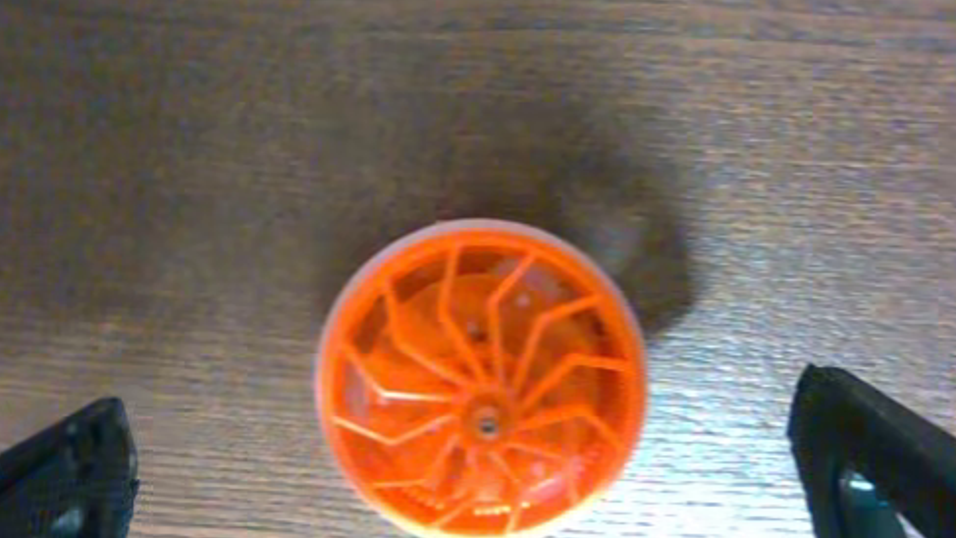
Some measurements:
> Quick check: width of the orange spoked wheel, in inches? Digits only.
2.0
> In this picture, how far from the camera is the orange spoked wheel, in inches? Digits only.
3.8
